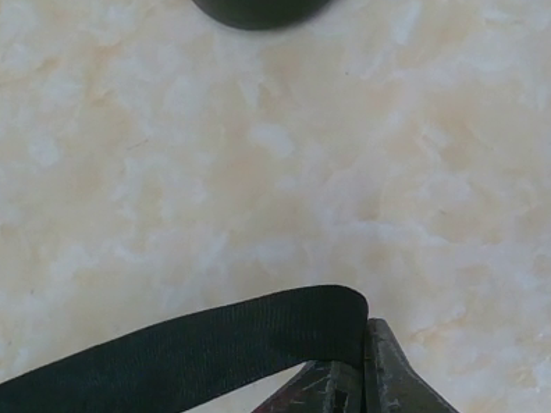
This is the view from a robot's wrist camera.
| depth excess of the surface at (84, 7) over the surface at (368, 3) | 6.0 centimetres |
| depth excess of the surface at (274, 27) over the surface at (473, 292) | 6.0 centimetres |
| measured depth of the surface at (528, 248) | 25.2 centimetres |
